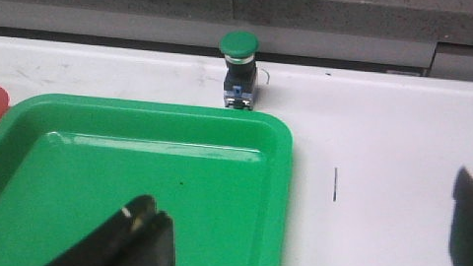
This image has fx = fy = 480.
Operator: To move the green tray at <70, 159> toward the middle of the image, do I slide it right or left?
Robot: Right.
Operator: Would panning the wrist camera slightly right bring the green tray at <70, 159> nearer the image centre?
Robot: No.
